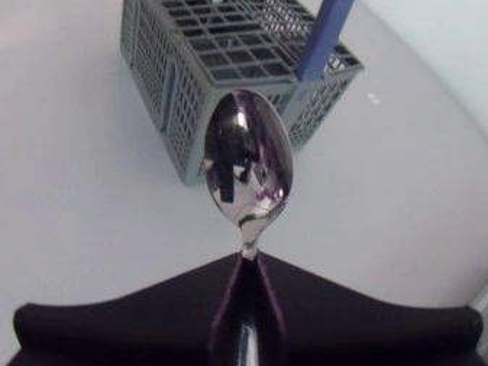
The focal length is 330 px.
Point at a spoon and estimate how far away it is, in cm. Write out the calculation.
Location: (248, 148)
Opposite edges: (206, 175), (291, 175)
Size in the image = 291 − 206 = 85 px
Real size ≈ 2.5 cm
Depth = focal length × real size ÷ size in the image = 330 × 2.5 ÷ 85 = 9.7 cm
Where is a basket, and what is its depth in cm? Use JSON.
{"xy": [206, 49], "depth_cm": 21.6}
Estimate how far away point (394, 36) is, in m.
0.641
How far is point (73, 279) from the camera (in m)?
0.209
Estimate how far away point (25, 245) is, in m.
0.208
